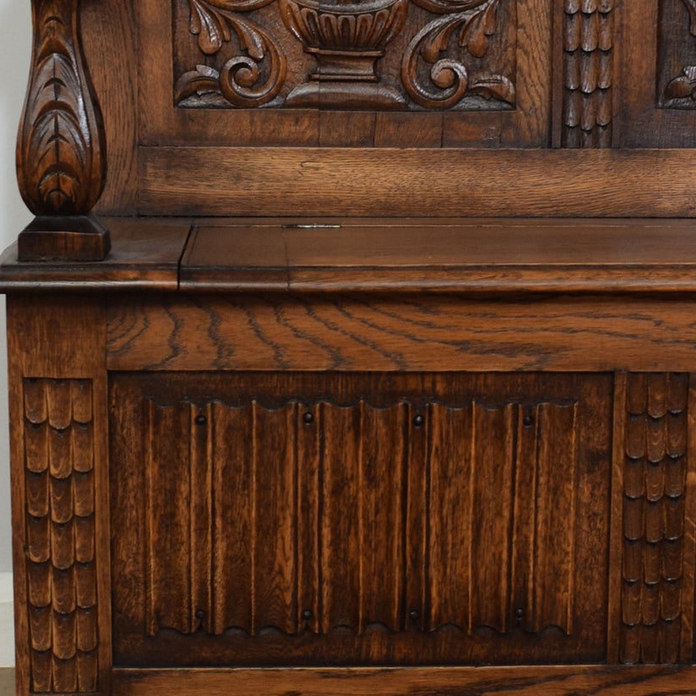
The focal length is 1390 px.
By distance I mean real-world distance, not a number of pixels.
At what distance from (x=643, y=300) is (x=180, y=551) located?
22.9 inches

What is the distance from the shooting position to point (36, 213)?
1.52 meters

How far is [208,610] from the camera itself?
1565 mm

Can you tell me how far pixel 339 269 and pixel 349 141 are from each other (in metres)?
0.47

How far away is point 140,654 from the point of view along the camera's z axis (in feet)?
5.16

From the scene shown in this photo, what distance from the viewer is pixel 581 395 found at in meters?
1.53

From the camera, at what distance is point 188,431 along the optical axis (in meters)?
1.53

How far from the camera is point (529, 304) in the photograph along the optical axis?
1507 millimetres

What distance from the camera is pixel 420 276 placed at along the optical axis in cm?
148

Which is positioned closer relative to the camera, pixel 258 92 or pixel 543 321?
pixel 543 321

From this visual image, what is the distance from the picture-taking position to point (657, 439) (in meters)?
1.53

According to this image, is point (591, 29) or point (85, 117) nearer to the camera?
point (85, 117)

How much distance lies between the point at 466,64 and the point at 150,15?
0.44 m

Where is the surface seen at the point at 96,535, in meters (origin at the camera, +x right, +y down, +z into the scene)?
(-0.27, 0.21, 1.53)

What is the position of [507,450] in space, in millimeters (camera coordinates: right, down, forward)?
(177, 114, 1539)

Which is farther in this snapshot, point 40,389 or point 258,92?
point 258,92

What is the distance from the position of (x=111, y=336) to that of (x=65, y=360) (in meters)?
0.06

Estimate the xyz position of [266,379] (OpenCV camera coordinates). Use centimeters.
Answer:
(-9, 3, 153)

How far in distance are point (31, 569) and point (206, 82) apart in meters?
0.72

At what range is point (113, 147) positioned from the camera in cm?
189

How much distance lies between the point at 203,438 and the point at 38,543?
21 cm
